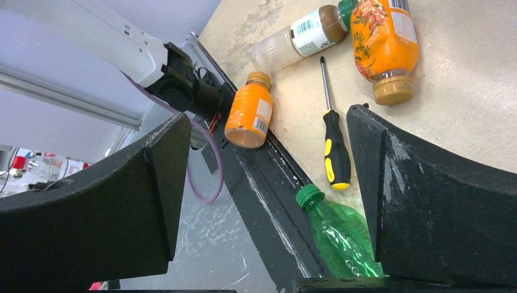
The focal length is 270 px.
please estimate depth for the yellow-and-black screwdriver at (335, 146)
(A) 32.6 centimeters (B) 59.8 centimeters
A
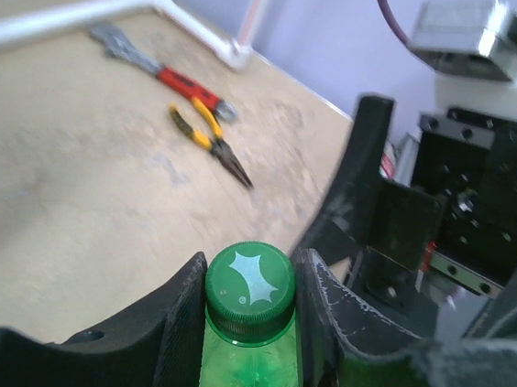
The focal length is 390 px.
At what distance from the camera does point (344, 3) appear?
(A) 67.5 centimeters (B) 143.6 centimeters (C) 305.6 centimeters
A
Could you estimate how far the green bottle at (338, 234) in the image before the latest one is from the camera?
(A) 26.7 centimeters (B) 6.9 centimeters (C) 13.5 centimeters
A
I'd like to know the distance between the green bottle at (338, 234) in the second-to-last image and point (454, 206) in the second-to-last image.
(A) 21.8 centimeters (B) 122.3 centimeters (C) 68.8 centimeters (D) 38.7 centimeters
A
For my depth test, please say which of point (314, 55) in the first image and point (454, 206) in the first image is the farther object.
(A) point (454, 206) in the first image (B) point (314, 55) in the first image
B
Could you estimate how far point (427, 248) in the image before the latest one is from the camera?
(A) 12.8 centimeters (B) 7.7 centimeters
B
